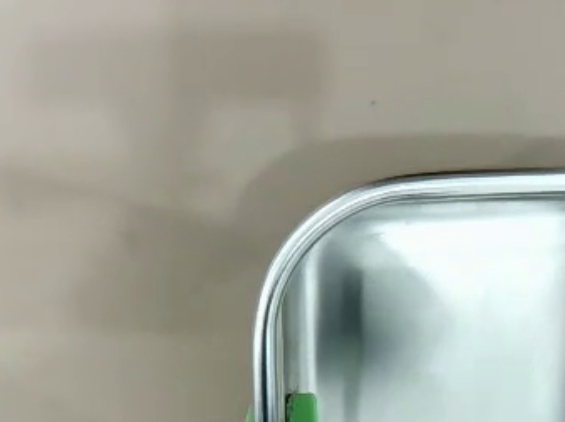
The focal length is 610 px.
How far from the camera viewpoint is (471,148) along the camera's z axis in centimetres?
15.8

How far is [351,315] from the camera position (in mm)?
163

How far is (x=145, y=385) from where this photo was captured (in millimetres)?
168

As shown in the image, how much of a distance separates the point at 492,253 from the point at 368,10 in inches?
2.88

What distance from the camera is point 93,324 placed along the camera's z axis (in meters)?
0.17

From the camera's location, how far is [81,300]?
16.4cm

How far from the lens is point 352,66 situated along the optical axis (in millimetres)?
155

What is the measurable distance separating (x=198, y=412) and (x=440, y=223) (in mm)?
87

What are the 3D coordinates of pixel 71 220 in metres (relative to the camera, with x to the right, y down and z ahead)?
(-0.058, 0.002, 0.161)

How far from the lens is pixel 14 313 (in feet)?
0.54

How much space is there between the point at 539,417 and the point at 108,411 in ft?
0.43

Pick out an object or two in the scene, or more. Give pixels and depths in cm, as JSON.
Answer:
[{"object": "small rounded-corner stainless-steel tin", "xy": [512, 340], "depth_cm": 16.5}, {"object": "flat beige tabletop", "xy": [25, 225], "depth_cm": 16.1}]

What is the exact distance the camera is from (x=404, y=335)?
164 millimetres

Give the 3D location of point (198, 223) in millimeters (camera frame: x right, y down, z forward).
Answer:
(-22, 3, 161)

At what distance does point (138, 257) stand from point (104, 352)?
3.1cm
